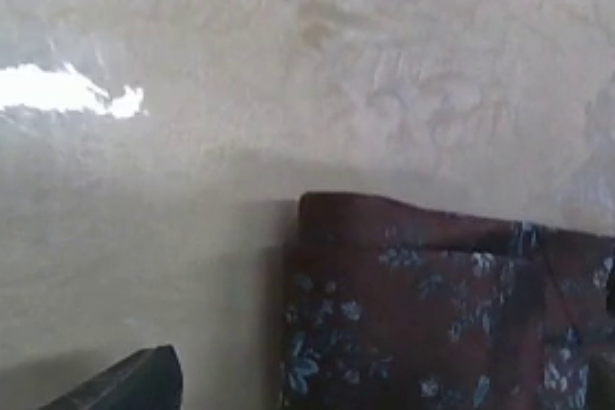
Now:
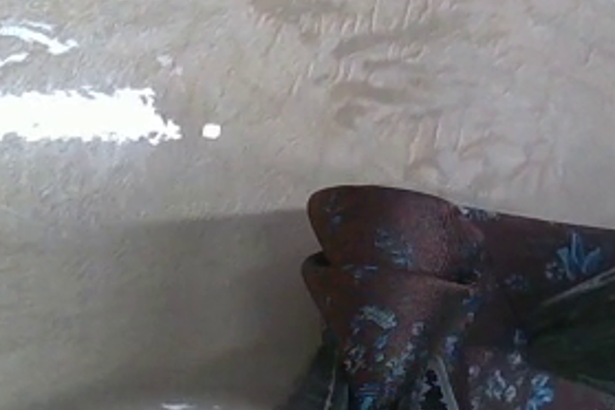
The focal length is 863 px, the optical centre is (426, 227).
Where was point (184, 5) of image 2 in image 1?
out of view
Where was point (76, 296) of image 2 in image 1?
[33, 195]
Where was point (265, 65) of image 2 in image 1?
out of view
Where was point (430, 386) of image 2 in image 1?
on the gripper
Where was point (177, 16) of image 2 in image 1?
out of view
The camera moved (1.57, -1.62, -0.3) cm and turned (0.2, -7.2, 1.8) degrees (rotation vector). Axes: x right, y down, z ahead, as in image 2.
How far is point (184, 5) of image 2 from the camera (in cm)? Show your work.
In image 1: out of view, so can't triangulate
Depth ≈ 17.2 cm
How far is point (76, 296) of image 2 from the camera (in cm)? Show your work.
In image 1: (33, 195)
Lens distortion: small
Corrected for the turn = (33, 195) rotated by (-0.2, 7.2, -1.8) degrees = (157, 210)
Disparity in y = 210 - 296 = -86 px
Pixels from centre = 210 - 227 = -17 px
Depth = (focal length * move down - pixels from centre * move ahead) / disparity = (863 * (-1.62) - (-17) * (-0.3)) / (-86) = (-1398.06 - 5.1) / (-86) = -1403.16 / (-86) = 16.3 cm
